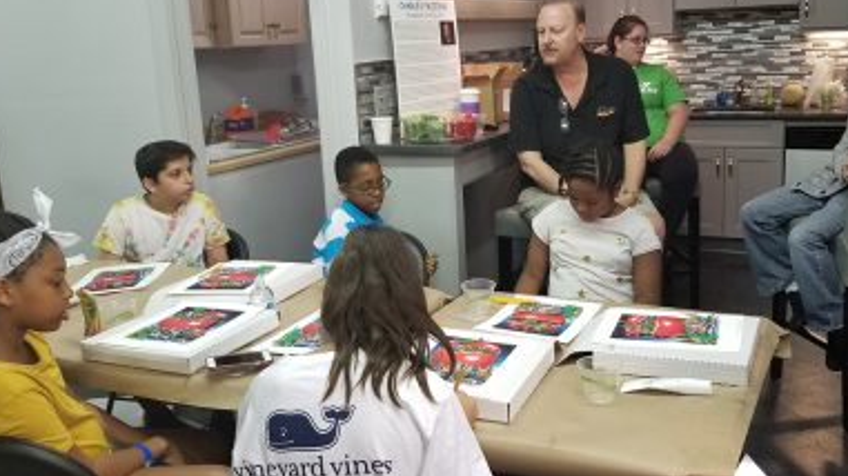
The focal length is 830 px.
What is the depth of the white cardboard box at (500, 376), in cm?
146.6
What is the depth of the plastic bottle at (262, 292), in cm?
195.3
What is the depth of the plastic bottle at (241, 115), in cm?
449.6
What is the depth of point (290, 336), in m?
1.740
